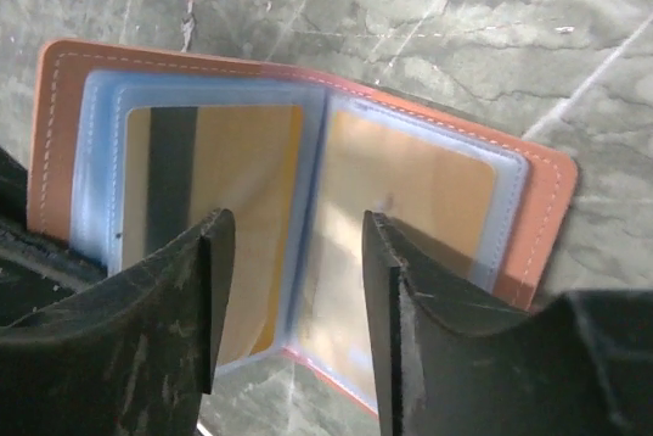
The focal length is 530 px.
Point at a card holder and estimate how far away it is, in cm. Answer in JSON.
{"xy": [162, 124], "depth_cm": 13.2}
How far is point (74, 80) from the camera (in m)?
0.12
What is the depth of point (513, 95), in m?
0.13
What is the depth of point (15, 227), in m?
0.14
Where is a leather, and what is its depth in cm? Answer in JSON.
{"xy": [73, 57], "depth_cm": 12.2}
